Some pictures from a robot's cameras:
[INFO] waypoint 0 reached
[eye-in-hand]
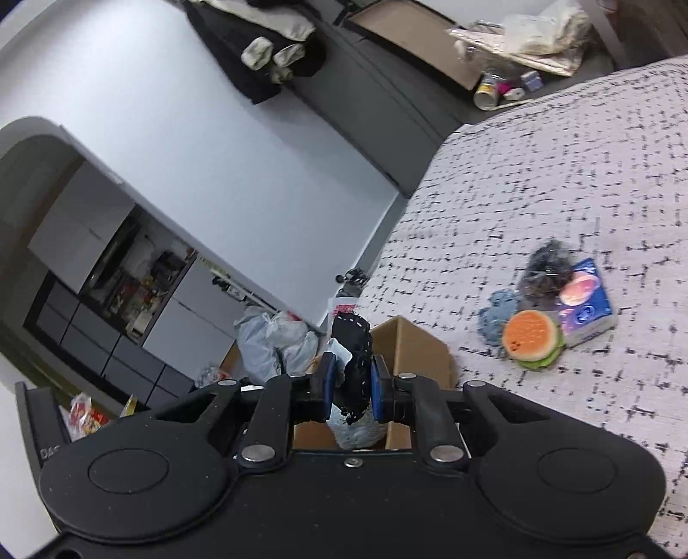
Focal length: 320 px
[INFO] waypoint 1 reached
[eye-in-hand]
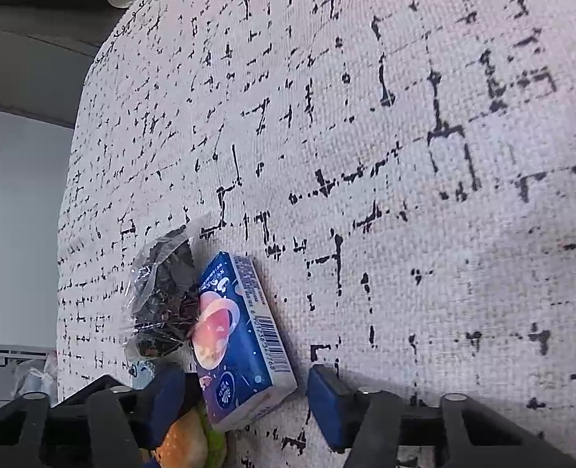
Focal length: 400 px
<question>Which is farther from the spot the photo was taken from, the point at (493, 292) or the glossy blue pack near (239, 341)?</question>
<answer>the glossy blue pack near (239, 341)</answer>
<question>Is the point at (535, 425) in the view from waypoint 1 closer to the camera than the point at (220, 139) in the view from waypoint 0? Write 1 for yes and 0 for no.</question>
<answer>1</answer>
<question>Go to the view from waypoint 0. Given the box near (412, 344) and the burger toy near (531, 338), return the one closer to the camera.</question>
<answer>the burger toy</answer>
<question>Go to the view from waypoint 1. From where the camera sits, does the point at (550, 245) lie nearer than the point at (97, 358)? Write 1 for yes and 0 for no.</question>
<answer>1</answer>
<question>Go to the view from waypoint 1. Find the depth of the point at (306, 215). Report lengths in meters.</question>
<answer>0.169 m</answer>
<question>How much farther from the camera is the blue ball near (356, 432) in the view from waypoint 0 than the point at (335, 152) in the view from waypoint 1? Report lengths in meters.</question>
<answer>0.154 m</answer>
